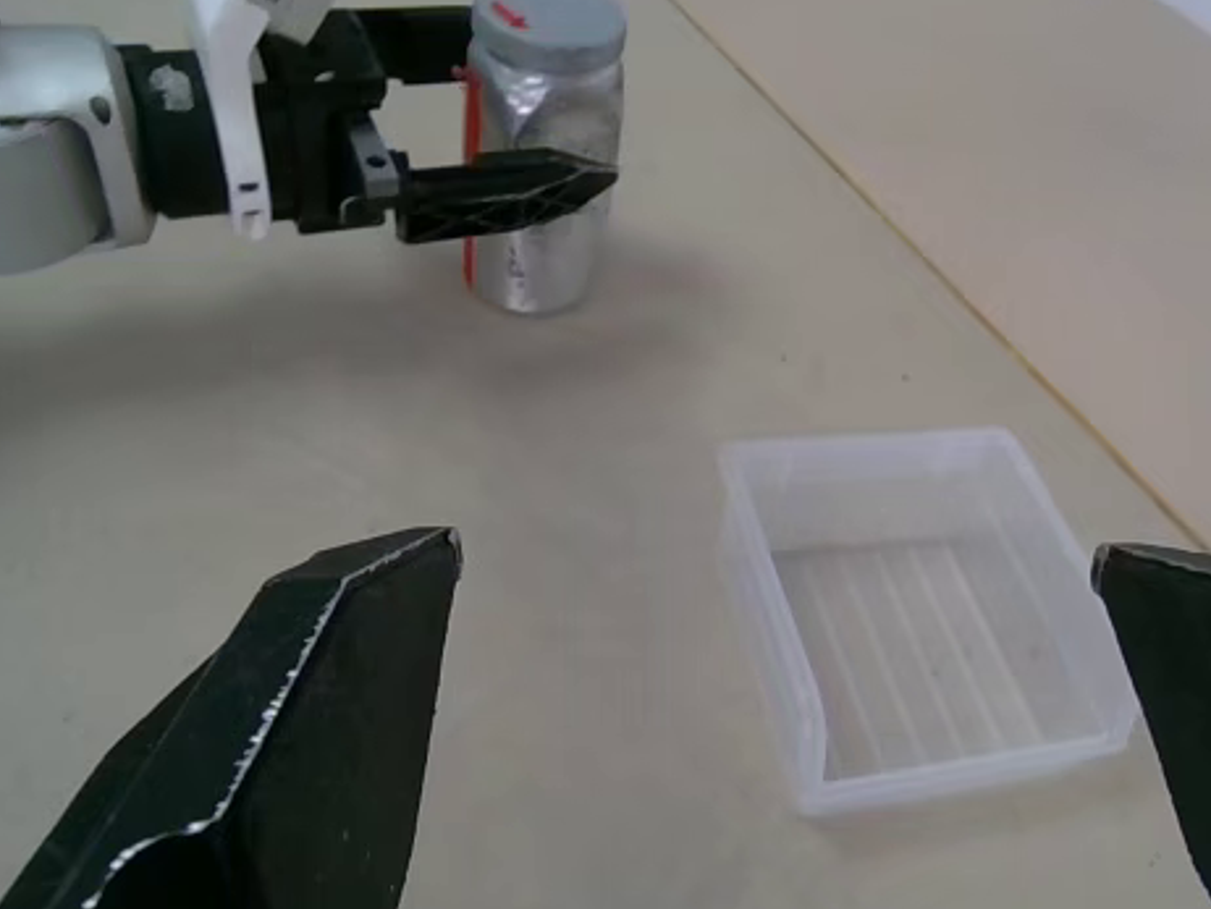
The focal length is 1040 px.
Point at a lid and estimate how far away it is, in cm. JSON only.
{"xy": [536, 22], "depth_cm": 31.9}
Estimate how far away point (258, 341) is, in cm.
35.1
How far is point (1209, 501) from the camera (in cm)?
38.8
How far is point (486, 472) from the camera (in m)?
0.332
